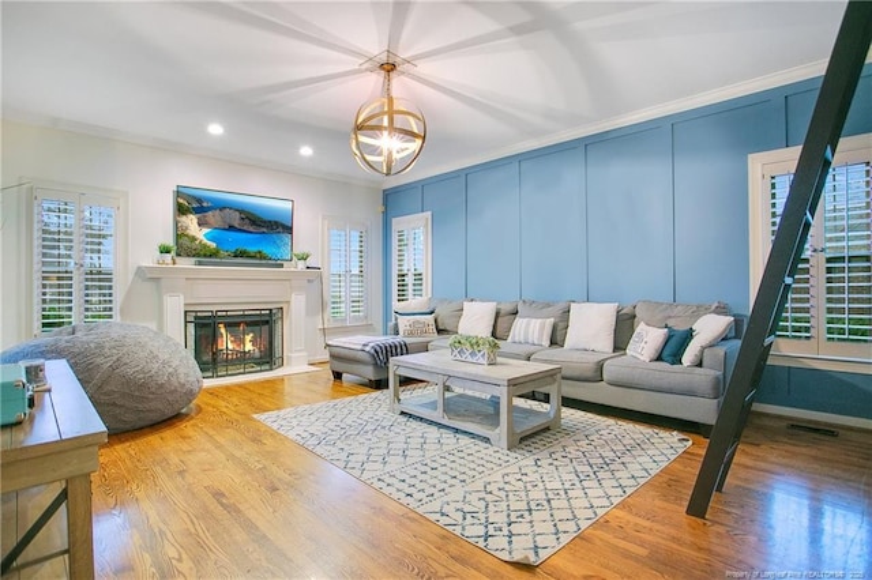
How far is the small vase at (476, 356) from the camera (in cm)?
355.1
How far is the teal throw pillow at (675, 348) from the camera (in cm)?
359.4
